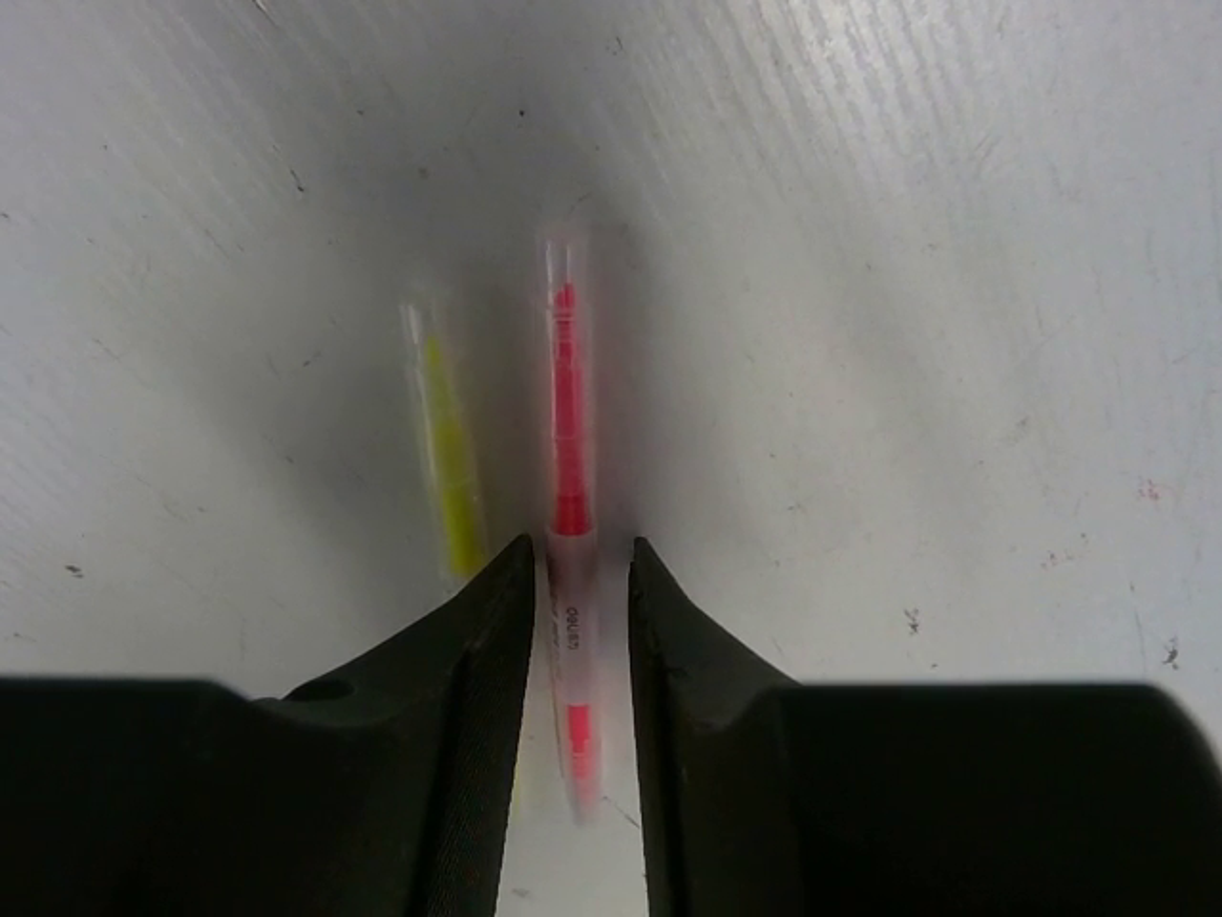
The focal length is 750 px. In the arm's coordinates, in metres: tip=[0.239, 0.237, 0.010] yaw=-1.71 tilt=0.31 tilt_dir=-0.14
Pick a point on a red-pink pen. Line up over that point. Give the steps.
Red-pink pen: pixel (569, 434)
Where the gripper would land: (579, 553)
Gap right in the picture: about -0.001 m
Gap up in the picture: about 0.029 m
Picture right, in the arm's axes = (cos(yaw), sin(yaw)) = (cos(-1.71), sin(-1.71)) = (-0.139, -0.990)
Picture up, in the arm's axes = (-sin(yaw), cos(yaw)) = (0.990, -0.139)
Move = gap right * picture right + gap up * picture up = -0.001 * (-0.139, -0.990) + 0.029 * (0.990, -0.139) = (0.029, -0.003) m
New position = tip + move = (0.239, 0.237) + (0.029, -0.003) = (0.268, 0.234) m
Distance to move = sqrt(0.029^2 + (-0.003)^2) = 0.029 m
Already lined up (within 0.02 m)? 0.029 >= 0.02, so no
